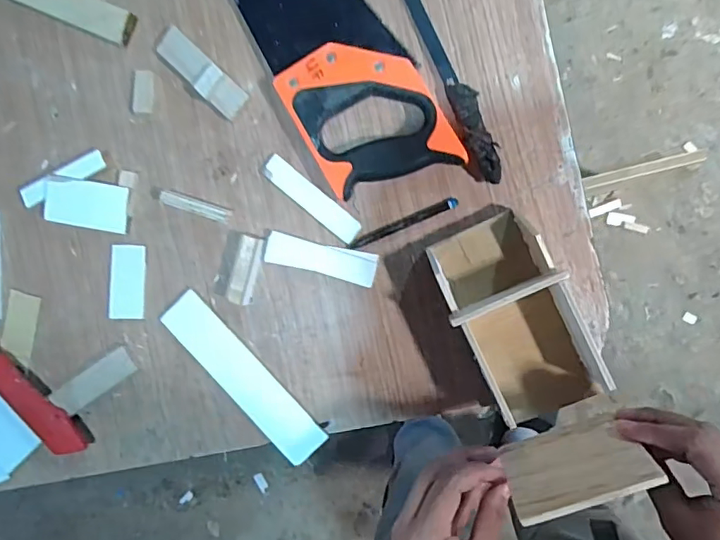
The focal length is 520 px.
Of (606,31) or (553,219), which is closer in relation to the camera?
(553,219)

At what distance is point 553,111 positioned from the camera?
443 mm

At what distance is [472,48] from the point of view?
17.81 inches

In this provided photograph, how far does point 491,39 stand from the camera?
0.450 metres

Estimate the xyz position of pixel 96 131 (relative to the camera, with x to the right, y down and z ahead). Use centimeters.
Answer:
(-25.2, -13.2, 49.6)

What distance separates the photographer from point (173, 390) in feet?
1.630

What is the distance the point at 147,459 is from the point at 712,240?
3.942 feet

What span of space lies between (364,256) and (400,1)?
22.6cm

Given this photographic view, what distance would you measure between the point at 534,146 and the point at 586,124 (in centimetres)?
83.4

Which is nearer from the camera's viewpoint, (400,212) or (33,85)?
(400,212)

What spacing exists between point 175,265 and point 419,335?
23.8 cm

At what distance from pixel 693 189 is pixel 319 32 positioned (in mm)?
1026

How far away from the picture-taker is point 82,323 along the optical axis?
507 millimetres

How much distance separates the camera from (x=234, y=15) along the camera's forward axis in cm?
47.5

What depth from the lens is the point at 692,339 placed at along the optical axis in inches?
45.42

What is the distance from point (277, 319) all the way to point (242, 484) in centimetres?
93.8

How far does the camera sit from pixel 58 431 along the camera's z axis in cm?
48.7

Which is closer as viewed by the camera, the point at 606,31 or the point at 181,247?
the point at 181,247

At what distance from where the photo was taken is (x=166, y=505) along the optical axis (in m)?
1.329

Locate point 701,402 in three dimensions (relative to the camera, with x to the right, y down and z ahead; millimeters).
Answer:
(749, 290, 1141)

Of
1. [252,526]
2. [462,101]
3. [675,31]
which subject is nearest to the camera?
[462,101]

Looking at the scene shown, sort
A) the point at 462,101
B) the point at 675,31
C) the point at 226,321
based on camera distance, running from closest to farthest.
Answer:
the point at 462,101
the point at 226,321
the point at 675,31

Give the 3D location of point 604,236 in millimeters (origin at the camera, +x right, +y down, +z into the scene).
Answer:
(542, -74, 1152)
